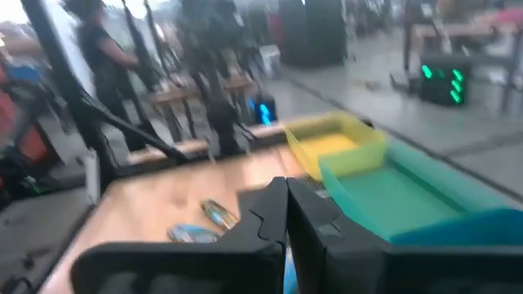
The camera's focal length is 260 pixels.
[INFO] the blue bin at (489, 228) horizontal offset from tool tip (cm; positive means right): +29.6
[INFO] camera depth of the blue bin at (489, 228) (cm): 35.1
[INFO] vertical error from the gripper's centerline to the blue bin at (489, 228), wrist view (cm; count down as positive): +17.1
